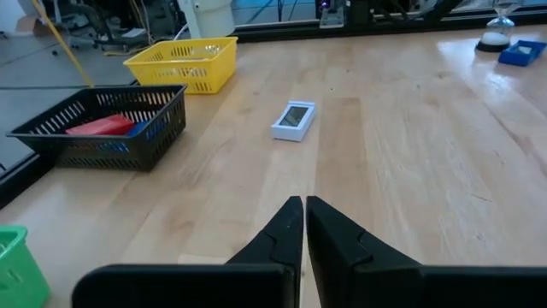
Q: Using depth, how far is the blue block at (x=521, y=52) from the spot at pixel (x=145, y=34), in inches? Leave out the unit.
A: 146.3
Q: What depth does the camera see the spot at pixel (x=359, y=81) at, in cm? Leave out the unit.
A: 40.7
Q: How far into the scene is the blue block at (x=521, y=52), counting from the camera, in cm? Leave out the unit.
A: 38.6
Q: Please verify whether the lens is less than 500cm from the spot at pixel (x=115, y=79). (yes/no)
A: yes
